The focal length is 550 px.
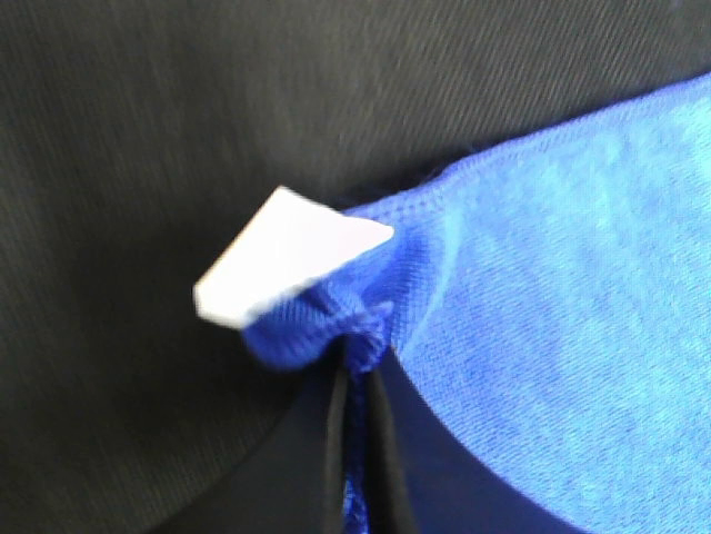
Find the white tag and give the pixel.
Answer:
[283,258]

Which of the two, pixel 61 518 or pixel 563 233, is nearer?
pixel 61 518

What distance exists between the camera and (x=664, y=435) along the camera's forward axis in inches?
6.67

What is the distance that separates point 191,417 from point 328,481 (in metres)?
0.066

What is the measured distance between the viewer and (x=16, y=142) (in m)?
0.113

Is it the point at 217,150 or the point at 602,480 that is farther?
the point at 602,480

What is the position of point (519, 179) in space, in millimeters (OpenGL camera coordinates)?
(47, 18, -157)

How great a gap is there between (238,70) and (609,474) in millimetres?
152

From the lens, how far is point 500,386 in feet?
0.505

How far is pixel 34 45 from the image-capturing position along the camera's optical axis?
11.4 cm

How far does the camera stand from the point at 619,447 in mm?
165

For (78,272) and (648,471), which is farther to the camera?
(648,471)

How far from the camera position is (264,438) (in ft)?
0.267

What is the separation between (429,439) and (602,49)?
137mm

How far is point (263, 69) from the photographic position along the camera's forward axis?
129 mm

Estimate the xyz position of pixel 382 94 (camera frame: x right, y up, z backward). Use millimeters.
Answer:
(8, 38, -141)

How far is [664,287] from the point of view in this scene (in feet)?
0.569

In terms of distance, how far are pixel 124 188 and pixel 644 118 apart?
6.00 inches
